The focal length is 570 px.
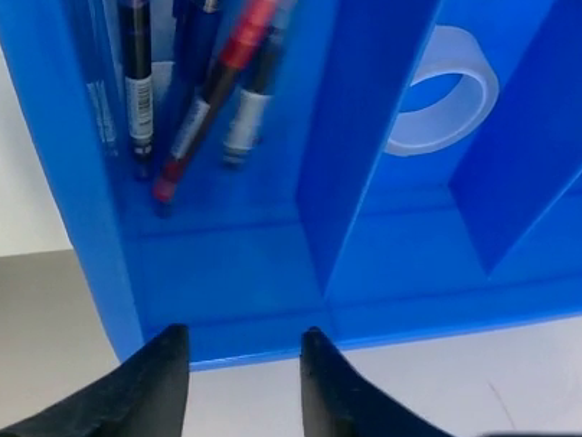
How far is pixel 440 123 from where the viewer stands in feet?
0.791

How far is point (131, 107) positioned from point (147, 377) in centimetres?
12.3

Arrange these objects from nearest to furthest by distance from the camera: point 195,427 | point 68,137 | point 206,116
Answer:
point 68,137 → point 206,116 → point 195,427

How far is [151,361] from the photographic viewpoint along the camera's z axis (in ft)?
0.360

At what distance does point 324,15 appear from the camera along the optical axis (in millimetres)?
200

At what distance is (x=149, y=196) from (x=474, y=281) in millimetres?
157

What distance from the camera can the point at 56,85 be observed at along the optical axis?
101 mm

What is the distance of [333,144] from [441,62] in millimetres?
47

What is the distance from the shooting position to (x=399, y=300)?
261mm

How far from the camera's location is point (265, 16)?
6.70 inches

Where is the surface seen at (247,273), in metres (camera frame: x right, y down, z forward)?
(-0.020, 0.025, 0.258)

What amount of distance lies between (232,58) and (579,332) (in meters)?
0.305

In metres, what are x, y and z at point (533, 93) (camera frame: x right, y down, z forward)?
(0.095, -0.049, 0.231)

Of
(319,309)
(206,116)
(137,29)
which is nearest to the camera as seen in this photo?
(137,29)

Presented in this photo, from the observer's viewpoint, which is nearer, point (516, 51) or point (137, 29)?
point (137, 29)

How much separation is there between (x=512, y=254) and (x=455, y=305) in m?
0.044

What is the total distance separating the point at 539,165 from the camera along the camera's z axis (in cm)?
23.1

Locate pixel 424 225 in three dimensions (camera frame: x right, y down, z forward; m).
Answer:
(0.066, 0.004, 0.286)

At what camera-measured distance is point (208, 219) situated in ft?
0.879

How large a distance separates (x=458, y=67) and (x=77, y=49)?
14.7 cm

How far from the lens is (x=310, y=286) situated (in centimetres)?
25.9

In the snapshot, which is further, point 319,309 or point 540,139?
point 319,309
